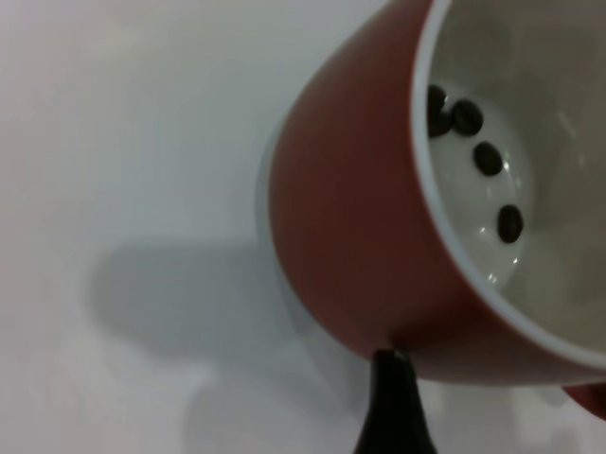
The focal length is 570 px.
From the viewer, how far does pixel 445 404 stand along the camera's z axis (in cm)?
18.8

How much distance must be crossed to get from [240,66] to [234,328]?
8.6 cm

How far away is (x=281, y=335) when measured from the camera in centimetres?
17.6

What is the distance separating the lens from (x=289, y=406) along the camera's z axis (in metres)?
0.175

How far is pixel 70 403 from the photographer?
0.161m

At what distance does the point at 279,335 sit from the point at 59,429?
0.066m

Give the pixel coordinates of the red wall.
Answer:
(350, 218)

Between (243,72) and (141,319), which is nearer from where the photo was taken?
(141,319)

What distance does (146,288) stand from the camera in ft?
0.560

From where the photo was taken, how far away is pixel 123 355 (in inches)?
6.55

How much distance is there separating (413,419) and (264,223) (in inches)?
3.88

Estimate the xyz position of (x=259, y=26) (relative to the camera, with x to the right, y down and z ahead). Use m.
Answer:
(-0.013, -0.070, 0.197)

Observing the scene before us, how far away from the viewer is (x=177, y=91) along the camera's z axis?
0.603 ft

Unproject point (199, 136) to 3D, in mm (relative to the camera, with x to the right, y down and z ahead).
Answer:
(-31, -30, 183)

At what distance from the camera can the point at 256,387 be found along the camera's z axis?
17.3 centimetres
